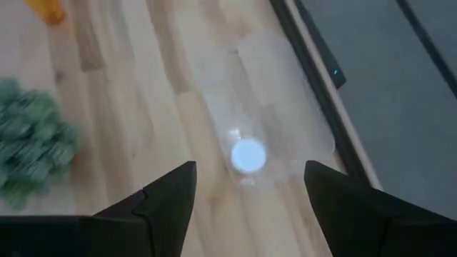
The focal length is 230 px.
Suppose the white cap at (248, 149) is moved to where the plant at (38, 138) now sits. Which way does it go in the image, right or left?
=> left
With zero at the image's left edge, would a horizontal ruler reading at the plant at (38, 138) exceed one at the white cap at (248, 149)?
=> no
